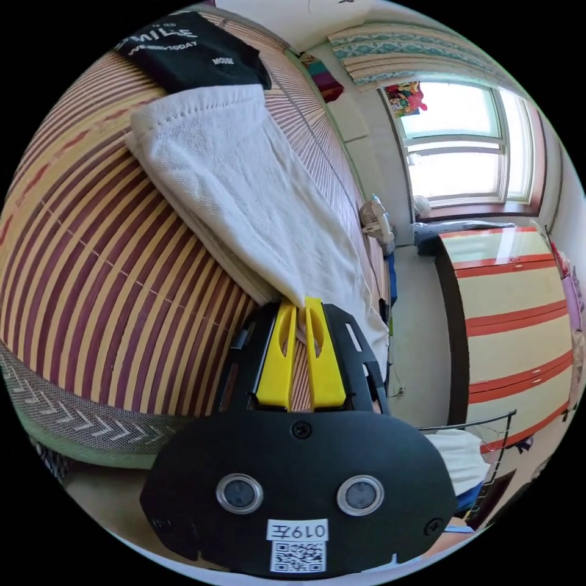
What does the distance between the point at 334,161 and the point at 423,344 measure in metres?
1.89

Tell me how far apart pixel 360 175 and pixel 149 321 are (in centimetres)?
194.1

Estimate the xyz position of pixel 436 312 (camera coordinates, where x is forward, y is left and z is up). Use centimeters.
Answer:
(155.7, -159.7, -16.4)

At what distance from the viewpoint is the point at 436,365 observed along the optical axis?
4.439 ft

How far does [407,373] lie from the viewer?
4.984 feet

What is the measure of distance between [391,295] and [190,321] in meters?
2.01

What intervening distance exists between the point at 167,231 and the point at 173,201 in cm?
2.1

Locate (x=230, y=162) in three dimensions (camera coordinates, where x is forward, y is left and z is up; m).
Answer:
(0.123, 0.060, 0.125)

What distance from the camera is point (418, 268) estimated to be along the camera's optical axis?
187.4 centimetres

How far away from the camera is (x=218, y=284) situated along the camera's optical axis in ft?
0.41

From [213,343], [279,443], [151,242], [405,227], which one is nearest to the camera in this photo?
[279,443]

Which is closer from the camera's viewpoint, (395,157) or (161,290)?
(161,290)

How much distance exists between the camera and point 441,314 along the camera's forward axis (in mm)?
1512

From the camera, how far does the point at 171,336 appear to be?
9.2 centimetres

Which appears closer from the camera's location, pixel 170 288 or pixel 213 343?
pixel 170 288

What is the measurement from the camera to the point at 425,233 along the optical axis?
4.856 feet

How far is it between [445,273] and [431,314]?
1.608 feet

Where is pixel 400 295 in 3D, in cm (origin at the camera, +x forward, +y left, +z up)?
(189.5, -129.7, 3.2)

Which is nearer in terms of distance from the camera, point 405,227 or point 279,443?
point 279,443

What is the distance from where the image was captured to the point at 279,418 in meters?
0.05

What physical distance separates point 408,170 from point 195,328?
2.04 metres

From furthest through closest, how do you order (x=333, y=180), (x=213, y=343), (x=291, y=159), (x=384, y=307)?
(x=384, y=307), (x=333, y=180), (x=291, y=159), (x=213, y=343)

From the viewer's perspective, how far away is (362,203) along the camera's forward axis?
120.9 centimetres
